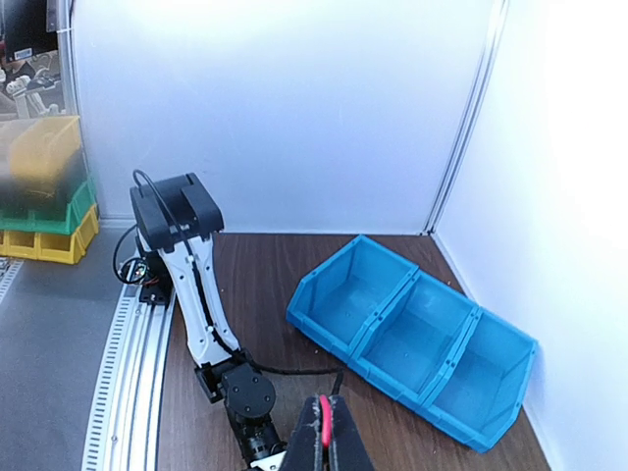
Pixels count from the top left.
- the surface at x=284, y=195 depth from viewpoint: 88.7 centimeters
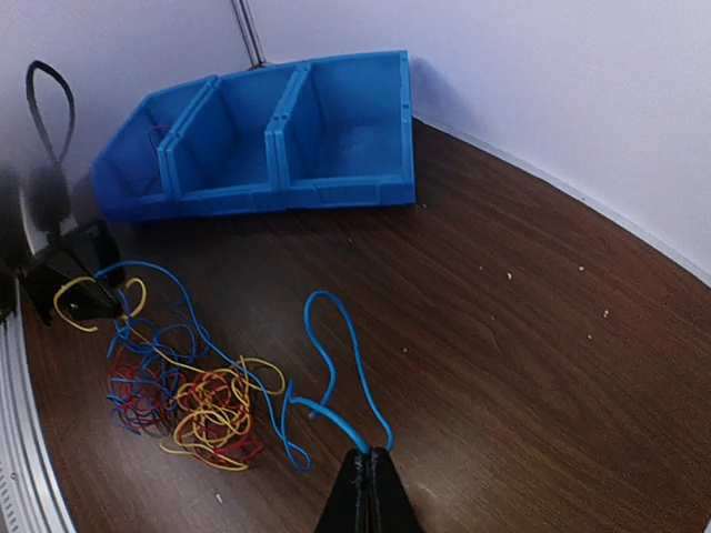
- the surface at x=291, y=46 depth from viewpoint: 73.2 centimeters
